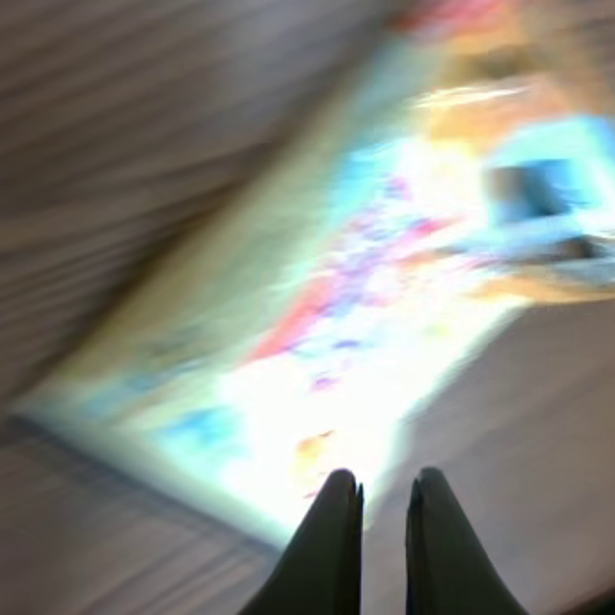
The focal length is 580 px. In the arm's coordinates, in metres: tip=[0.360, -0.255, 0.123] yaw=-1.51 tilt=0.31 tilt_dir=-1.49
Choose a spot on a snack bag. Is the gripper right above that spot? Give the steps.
Snack bag: pixel (463, 202)
Where the gripper would land: (263, 235)
Offset right in the image ≈ 0.079 m
Offset up in the image ≈ 0.006 m
Image right, in the arm's axes = (cos(yaw), sin(yaw)) = (cos(-1.51), sin(-1.51)) = (0.061, -0.998)
Image up, in the arm's axes = (-sin(yaw), cos(yaw)) = (0.998, 0.061)
Move = offset right × image right + offset up × image up = 0.079 × (0.061, -0.998) + 0.006 × (0.998, 0.061) = (0.011, -0.078) m
Goal = tip + move = (0.360, -0.255) + (0.011, -0.078) = (0.371, -0.333) m
Length of the move = √(0.011² + (-0.078)²) = 0.079 m
Lined up (within 0.02 m)? 0.079 ≥ 0.02, so no
